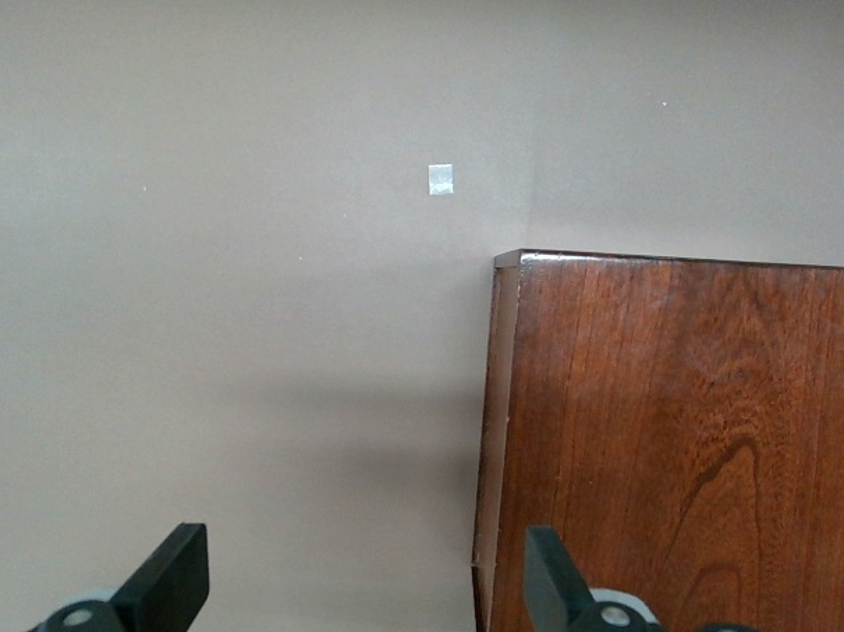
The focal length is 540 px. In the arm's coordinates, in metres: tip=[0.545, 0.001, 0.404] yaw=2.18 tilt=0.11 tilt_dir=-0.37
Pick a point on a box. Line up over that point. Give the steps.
Box: pixel (663, 453)
Where the gripper would land: (427, 341)
Gap right in the picture ≈ 0.166 m
Gap up in the picture ≈ -0.045 m
Picture right, in the arm's axes = (cos(yaw), sin(yaw)) = (cos(2.18), sin(2.18)) = (-0.572, 0.820)
Picture up, in the arm's axes = (-sin(yaw), cos(yaw)) = (-0.820, -0.572)
Move = gap right × picture right + gap up × picture up = 0.166 × (-0.572, 0.820) + (-0.045) × (-0.820, -0.572) = (-0.058, 0.162) m
Target = tip + move = (0.545, 0.001) + (-0.058, 0.162) = (0.487, 0.163) m
Distance to move = √((-0.058)² + 0.162²) = 0.172 m
Lined up before moving (within 0.02 m)? 0.172 ≥ 0.02, so no
